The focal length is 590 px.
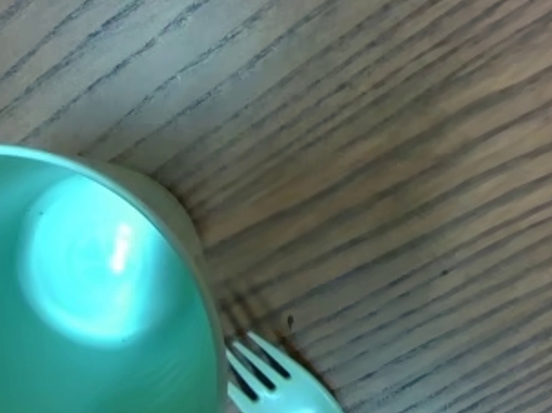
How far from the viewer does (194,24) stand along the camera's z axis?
16.6 cm

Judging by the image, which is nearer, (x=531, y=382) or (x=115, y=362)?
(x=115, y=362)

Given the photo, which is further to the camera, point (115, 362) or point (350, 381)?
point (350, 381)

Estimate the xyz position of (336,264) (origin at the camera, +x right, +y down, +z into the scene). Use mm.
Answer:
(18, 18, 180)

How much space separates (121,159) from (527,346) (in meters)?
0.136

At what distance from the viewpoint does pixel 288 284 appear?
0.180m

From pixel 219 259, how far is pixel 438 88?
0.079 metres

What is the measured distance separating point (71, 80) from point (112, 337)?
76 millimetres

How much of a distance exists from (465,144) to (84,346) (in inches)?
4.95

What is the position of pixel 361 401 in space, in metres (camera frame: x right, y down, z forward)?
(0.027, 0.062, 0.187)

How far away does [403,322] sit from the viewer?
0.603 ft

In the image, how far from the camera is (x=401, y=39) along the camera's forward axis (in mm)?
171

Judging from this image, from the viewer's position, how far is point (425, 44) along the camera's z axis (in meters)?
0.172

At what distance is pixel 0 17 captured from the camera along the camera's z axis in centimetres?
16.2

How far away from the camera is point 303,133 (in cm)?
17.3

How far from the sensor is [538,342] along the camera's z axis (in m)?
0.187

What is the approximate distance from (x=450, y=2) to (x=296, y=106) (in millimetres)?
50

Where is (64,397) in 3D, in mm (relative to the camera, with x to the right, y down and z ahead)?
(-56, 50, 148)

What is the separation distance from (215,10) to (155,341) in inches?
3.73

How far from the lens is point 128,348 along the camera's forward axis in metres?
0.169
